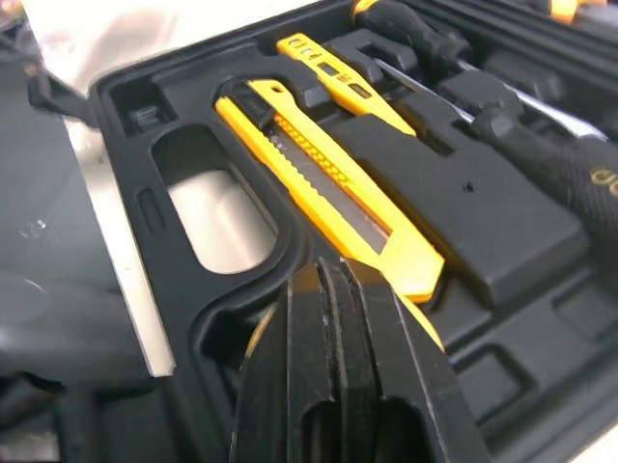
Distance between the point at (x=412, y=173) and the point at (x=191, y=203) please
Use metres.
0.085
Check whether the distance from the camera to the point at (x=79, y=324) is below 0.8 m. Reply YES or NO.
YES.
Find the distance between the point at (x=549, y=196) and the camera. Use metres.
0.115
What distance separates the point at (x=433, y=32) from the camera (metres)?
0.184
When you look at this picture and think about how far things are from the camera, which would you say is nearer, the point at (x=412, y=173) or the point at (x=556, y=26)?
point at (x=412, y=173)
